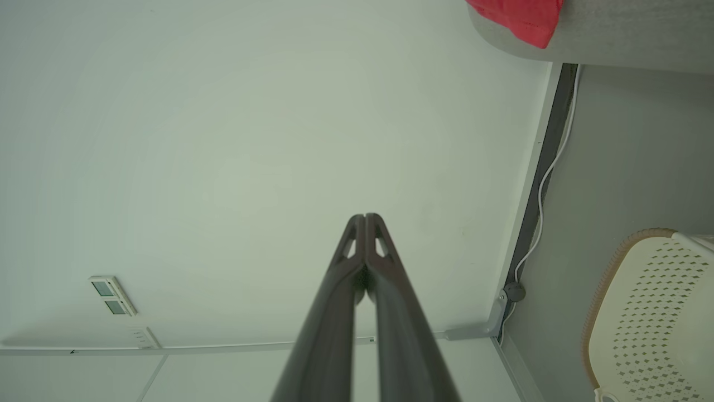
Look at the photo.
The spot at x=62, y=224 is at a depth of 674 millimeters.
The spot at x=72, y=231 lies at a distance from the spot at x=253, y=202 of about 494 millimeters.
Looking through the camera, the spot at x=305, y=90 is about 565 millimeters away.
